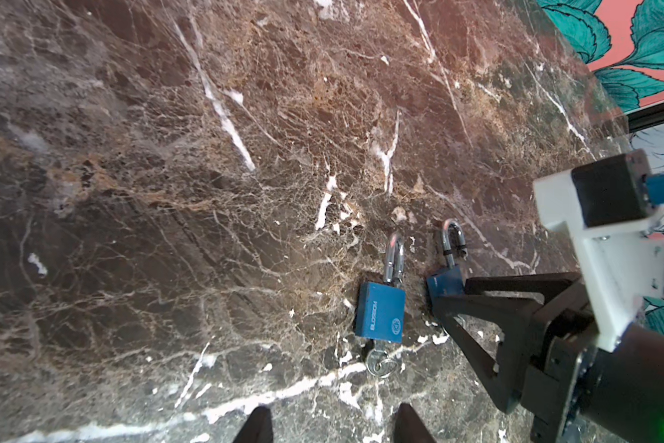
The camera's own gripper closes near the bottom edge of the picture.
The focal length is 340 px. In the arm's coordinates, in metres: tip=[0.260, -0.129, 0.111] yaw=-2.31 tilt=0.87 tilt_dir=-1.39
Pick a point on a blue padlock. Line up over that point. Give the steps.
Blue padlock: pixel (379, 318)
Spot straight below the gripper: (211, 367)
Offset right in the picture ~ 0.105 m
Offset up in the picture ~ 0.020 m
Picture right, in the arm's axes = (cos(yaw), sin(yaw)) = (cos(-2.31), sin(-2.31)) = (-0.674, -0.739)
Picture up, in the arm's axes = (-sin(yaw), cos(yaw)) = (0.739, -0.674)
Move = offset right * picture right + offset up * picture up = 0.105 * (-0.674, -0.739) + 0.020 * (0.739, -0.674) = (-0.056, -0.091) m
Target = tip + move = (0.260, -0.129) + (-0.056, -0.091) = (0.204, -0.220) m
Distance to move = sqrt((-0.056)**2 + (-0.091)**2) = 0.107 m
Lined up before the move (within 0.02 m)? 0.107 >= 0.02, so no
